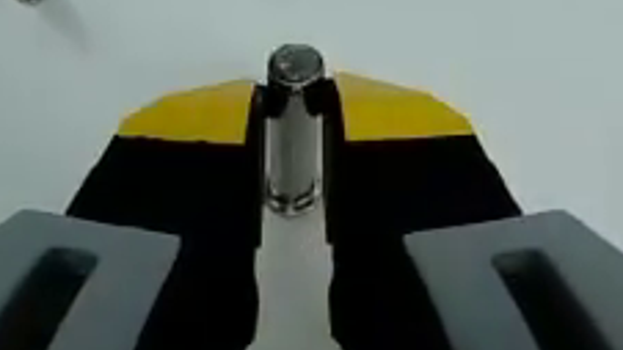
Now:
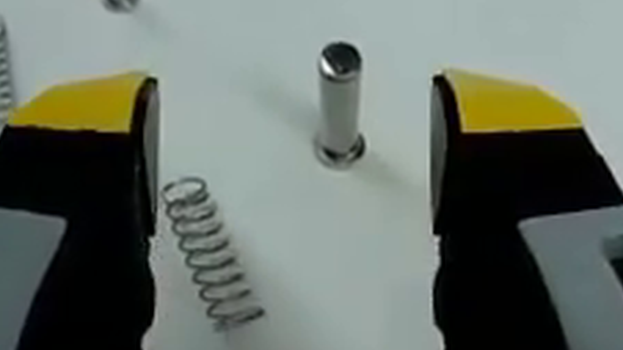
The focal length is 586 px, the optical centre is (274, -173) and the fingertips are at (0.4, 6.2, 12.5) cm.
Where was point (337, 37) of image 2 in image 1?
[293, 37]
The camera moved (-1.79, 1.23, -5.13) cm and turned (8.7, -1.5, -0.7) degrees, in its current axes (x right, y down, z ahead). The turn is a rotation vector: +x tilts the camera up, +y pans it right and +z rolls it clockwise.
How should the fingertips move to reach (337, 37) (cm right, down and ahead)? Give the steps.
In image 1: (293, 37)
Lens distortion: small
Corrected for the turn = (293, 37) rotated by (-8.7, 1.5, 0.7) degrees = (307, 145)
Shift in y = 145 - 37 = 108 px
Pixels from centre = 145 - (-173) = 318 px
Depth = (focal length * move down - pixels from centre * move ahead) / shift = (586 * 1.23 - 318 * (-5.13)) / 108 = (720.78 - (-1631.34)) / 108 = 2352.12 / 108 = 21.8 cm
Right of the camera: about 2.5 cm
Down from the camera: about 8.2 cm
From the fingertips = (right, down, depth) - fingertips = (2.5, 8.2, 21.8) - (0.4, 6.2, 12.5) = (2.1, 2.0, 9.3) cm
Between the fingers? no
